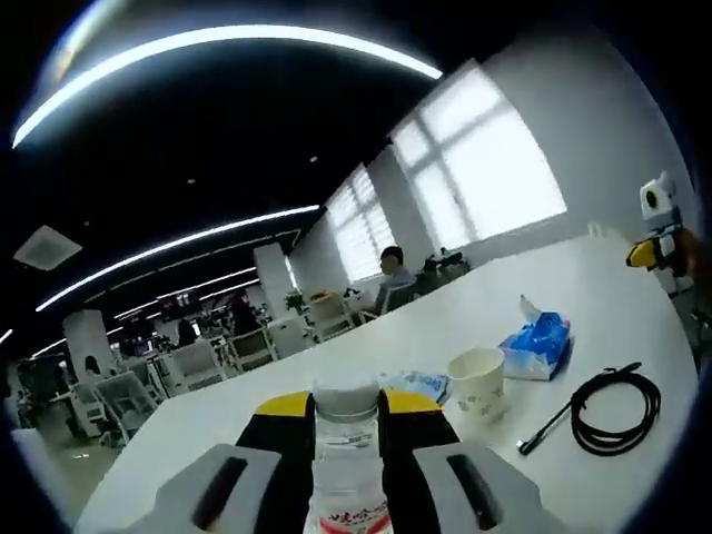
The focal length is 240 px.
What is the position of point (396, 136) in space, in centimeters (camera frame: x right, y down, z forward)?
(62.6, -202.8, 275.6)

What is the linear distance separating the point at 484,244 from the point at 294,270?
4.370 meters

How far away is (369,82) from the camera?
181.5 cm

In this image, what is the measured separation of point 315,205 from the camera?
186.95 inches

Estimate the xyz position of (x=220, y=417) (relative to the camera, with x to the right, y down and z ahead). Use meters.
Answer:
(-0.333, 0.343, 0.462)

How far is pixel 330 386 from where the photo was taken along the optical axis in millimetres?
104

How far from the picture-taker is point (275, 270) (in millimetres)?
5256

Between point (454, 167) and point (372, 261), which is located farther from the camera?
point (372, 261)

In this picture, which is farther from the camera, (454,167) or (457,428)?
(454,167)

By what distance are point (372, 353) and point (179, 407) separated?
706 millimetres

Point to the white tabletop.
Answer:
(623, 334)

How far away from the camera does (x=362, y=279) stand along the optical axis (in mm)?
4611

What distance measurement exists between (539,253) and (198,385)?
321.5 centimetres

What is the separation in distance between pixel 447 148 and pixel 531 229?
4.216 feet

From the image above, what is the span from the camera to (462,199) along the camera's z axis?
2305 millimetres

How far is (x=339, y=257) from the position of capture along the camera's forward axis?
516.9 cm

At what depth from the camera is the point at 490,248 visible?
7.161 ft
